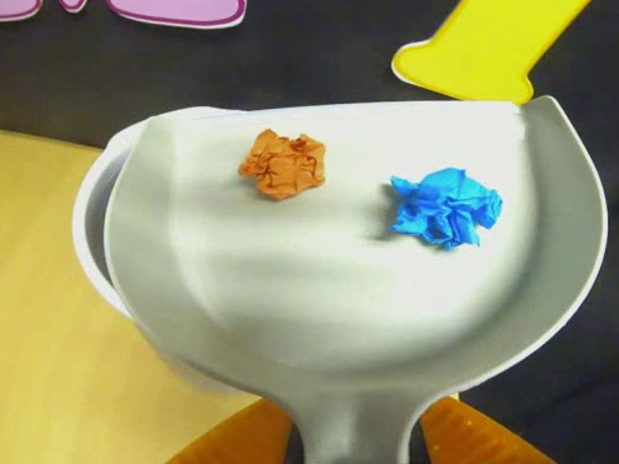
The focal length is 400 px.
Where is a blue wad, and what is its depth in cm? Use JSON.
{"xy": [445, 206], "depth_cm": 15.6}
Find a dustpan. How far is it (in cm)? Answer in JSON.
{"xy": [352, 290], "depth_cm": 15.2}
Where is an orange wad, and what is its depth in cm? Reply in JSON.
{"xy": [283, 163], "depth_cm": 17.0}
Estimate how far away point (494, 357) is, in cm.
11.7
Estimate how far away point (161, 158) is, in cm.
17.0
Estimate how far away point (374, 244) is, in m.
0.159
